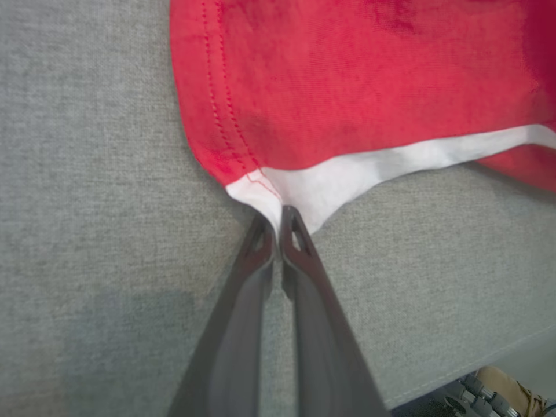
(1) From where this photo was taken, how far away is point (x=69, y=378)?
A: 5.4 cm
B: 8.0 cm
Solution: B: 8.0 cm
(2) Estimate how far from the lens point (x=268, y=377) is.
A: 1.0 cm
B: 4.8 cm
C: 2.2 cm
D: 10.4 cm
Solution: D: 10.4 cm
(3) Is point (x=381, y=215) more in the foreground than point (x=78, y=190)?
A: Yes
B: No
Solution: B: No
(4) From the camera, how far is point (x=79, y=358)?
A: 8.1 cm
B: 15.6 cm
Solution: A: 8.1 cm
